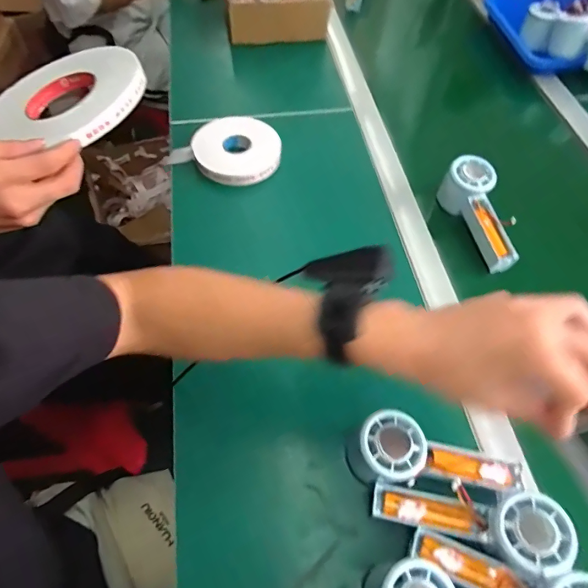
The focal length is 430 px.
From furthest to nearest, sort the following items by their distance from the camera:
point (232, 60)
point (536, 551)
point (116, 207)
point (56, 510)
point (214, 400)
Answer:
point (116, 207) → point (232, 60) → point (56, 510) → point (214, 400) → point (536, 551)

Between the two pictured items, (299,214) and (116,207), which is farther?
(116,207)

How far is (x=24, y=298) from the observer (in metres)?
0.28

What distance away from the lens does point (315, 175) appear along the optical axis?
810mm

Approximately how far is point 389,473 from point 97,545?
36.9 centimetres

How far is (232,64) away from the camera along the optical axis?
791 mm

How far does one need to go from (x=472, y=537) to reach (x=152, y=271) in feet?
1.14

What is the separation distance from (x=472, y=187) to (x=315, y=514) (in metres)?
0.43

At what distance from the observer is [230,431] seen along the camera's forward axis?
42.2cm

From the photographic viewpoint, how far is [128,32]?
1.10m

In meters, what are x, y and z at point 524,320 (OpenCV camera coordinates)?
(0.147, 0.017, 0.275)

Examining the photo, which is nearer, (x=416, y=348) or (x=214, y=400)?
(x=416, y=348)

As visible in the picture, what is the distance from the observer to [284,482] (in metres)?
0.41

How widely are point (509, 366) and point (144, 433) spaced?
101.7 cm

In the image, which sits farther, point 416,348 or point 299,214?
point 299,214

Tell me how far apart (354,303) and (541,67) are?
0.73 m

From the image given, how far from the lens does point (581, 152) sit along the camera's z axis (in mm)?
837

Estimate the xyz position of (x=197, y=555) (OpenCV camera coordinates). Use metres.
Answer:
(-0.087, 0.235, 0.377)

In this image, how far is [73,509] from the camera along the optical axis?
0.51 metres

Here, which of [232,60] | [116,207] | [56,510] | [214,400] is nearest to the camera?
[214,400]

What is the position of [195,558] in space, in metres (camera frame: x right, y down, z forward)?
(-0.089, 0.237, 0.377)

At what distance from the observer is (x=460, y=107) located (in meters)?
1.29

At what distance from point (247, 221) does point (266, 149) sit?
9.33 inches
